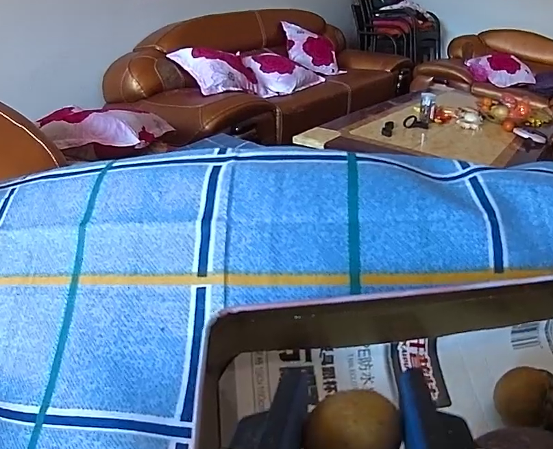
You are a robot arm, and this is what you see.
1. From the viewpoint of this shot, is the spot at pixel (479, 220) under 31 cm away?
Yes.
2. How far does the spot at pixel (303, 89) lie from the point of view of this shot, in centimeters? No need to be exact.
About 237 cm.
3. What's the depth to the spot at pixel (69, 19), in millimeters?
About 1939 mm.
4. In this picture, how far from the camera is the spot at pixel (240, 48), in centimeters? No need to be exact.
About 254 cm.
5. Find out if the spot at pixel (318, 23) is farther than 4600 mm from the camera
No.
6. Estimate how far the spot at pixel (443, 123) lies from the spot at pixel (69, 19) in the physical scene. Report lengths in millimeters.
About 2021 mm.
